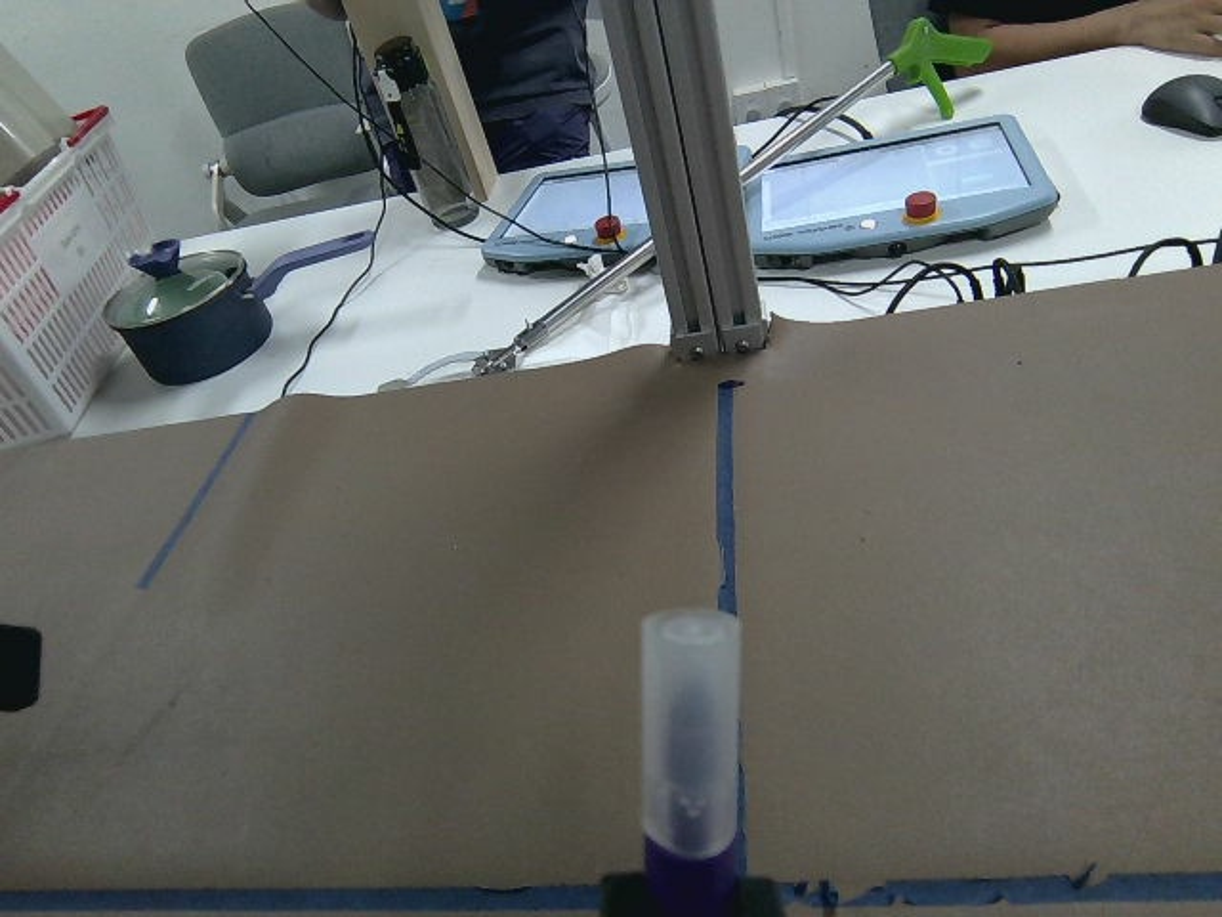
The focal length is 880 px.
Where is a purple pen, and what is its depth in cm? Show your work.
Position in the image: (690, 648)
Edge pixels: (644, 763), (737, 763)
Span in pixels = 737 - 644 = 93 px
True span ≈ 1.6 cm
Depth = focal length · true span / span in pixels = 880 · 1.6 / 93 = 15.1 cm
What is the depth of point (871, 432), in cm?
53.7
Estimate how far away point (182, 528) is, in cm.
63.8
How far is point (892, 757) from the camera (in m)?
0.380
